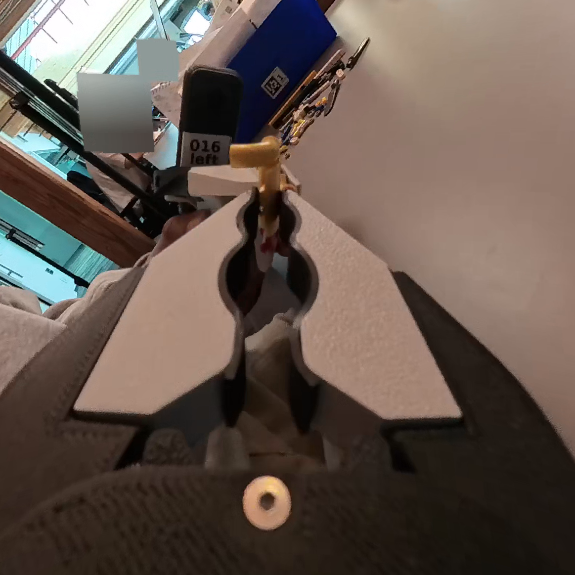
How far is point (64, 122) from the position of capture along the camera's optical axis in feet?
2.492

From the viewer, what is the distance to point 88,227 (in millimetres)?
1832

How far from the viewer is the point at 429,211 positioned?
227mm

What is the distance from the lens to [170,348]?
0.250 ft

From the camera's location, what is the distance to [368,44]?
0.462m

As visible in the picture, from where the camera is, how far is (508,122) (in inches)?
8.58

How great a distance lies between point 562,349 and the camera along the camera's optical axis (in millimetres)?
145

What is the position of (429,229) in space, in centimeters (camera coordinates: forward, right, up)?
(22.0, 7.7, 3.5)

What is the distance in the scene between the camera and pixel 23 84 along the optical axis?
0.665 meters

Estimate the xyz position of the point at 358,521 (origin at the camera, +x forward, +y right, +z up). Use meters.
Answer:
(0.054, 0.008, -0.027)

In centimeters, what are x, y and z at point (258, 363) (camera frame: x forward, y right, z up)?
(34.6, -2.6, -5.8)

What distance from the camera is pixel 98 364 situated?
0.073 m
